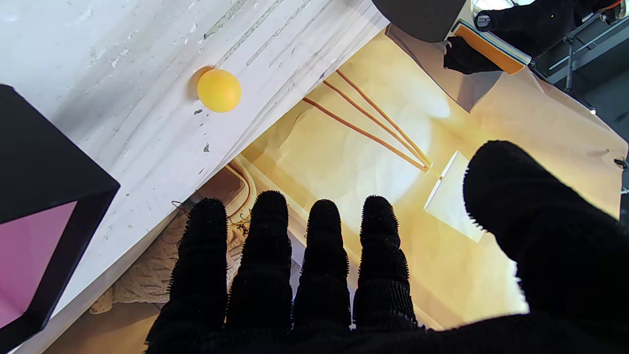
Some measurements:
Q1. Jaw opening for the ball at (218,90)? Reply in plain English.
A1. The ball at (218,90) is roughly 4.0 cm across.

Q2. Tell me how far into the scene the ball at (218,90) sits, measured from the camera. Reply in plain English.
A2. The depth of the ball at (218,90) is 24.5 cm.

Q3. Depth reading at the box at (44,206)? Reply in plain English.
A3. From where the picture was taken, the box at (44,206) is about 9.6 cm away.

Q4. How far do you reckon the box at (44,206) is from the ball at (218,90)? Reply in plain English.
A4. The Euclidean distance from the box at (44,206) to the ball at (218,90) measures 17.4 cm.

